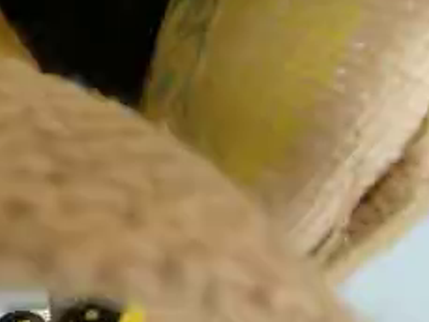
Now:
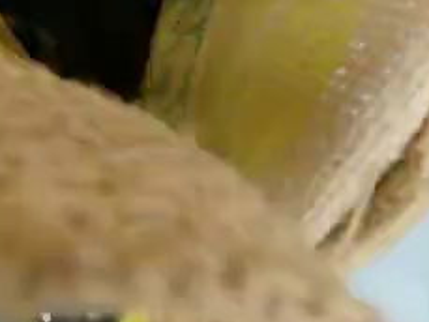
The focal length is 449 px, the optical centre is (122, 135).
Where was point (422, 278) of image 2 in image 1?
out of view
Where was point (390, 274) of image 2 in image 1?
out of view
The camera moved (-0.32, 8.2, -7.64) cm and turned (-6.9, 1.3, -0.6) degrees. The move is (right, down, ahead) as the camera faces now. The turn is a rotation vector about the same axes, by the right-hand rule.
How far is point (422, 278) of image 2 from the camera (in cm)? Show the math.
In image 1: out of view, so can't triangulate
Depth ≈ 115.8 cm
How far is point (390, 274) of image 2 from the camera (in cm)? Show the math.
In image 1: out of view, so can't triangulate
Depth ≈ 114.2 cm
